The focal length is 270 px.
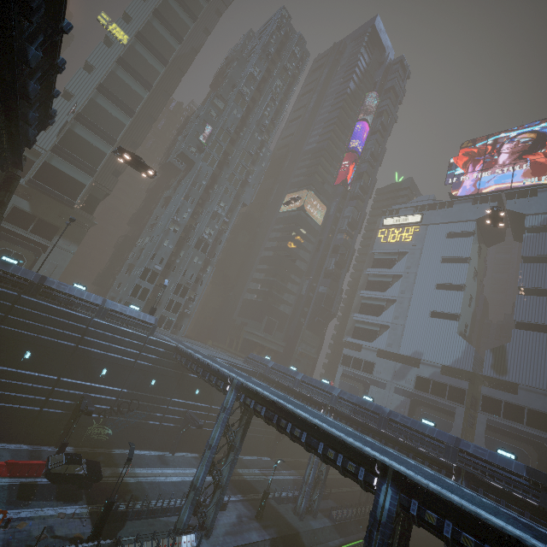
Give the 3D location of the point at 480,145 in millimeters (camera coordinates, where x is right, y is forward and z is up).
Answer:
(47482, 62656, 29272)

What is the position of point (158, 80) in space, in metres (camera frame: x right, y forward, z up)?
(-19.69, 46.84, 33.01)

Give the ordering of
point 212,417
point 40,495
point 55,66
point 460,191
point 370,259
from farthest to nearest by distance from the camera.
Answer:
point 370,259 > point 460,191 > point 212,417 > point 40,495 > point 55,66

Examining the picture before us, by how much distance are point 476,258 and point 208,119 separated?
61.1 m

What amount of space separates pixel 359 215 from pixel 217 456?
64.6 meters

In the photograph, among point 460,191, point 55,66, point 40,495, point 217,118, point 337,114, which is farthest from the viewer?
point 337,114

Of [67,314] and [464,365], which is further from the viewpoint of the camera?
[464,365]

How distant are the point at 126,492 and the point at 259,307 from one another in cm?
4235

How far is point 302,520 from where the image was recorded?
96.1 feet

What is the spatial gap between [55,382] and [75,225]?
29.6 metres

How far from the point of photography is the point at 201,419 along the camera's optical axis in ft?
118

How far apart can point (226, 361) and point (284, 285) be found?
30.7 m

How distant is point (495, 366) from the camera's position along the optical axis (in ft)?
144

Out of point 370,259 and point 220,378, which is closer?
point 220,378

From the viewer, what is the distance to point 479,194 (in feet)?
189

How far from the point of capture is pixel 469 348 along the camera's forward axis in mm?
47156

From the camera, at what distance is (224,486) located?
22.7 m

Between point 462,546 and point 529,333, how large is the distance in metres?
45.3

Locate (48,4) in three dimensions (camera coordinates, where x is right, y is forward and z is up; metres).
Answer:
(-8.40, 10.20, 10.03)

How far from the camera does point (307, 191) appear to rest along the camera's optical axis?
71812mm

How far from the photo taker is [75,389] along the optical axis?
26.7m

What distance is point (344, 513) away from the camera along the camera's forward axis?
111 feet

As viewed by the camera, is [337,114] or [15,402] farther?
[337,114]
